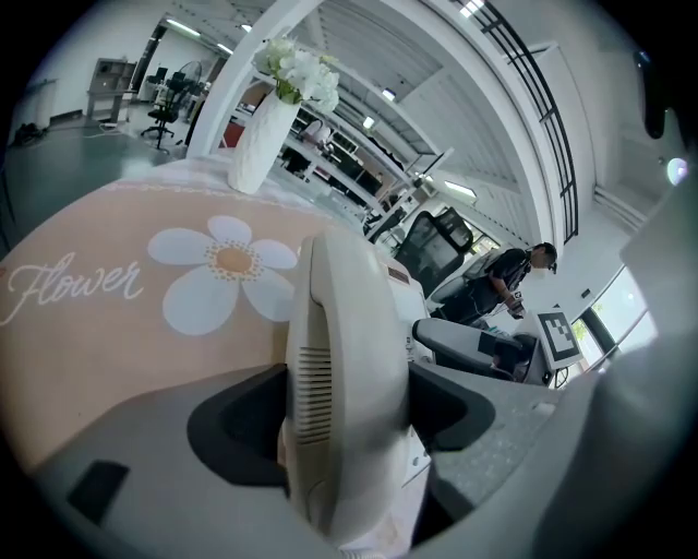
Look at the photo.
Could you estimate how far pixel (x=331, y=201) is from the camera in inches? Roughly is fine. 82
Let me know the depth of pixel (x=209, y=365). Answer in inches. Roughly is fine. 4
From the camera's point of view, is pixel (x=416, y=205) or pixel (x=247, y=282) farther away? pixel (x=416, y=205)
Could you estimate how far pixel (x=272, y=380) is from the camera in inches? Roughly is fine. 3
